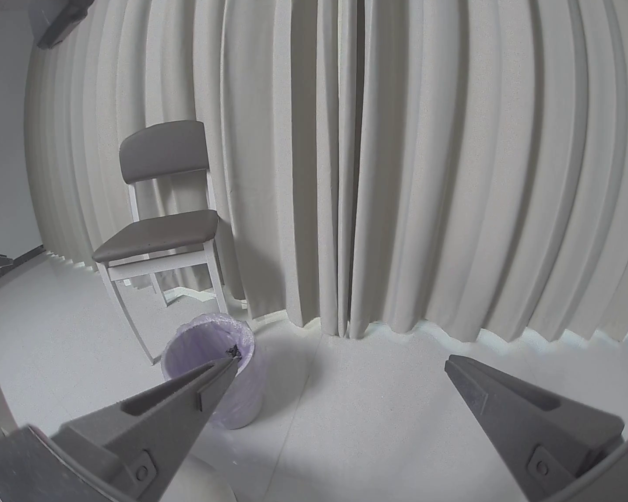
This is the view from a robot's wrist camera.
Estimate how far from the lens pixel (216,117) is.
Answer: 69.0 cm
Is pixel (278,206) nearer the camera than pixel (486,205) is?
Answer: No
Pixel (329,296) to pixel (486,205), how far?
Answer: 54.8 cm
